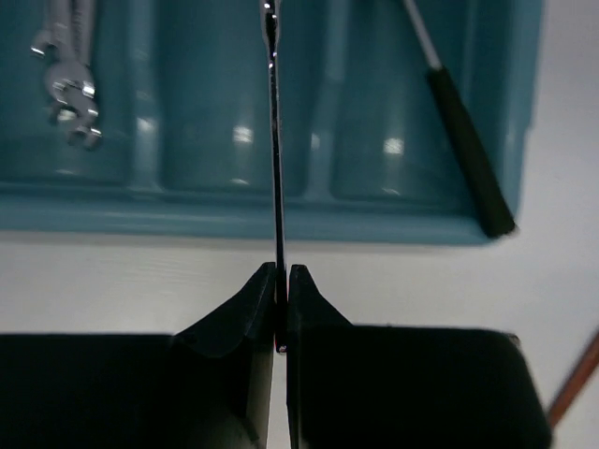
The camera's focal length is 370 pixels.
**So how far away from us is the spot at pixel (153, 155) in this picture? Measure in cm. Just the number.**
24.5

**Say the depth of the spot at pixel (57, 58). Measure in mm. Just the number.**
264

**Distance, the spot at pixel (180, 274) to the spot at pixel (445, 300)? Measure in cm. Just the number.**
24.5

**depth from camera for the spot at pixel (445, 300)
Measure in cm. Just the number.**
34.8

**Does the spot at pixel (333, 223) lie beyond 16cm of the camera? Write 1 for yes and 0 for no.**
1

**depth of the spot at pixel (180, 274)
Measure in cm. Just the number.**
30.6

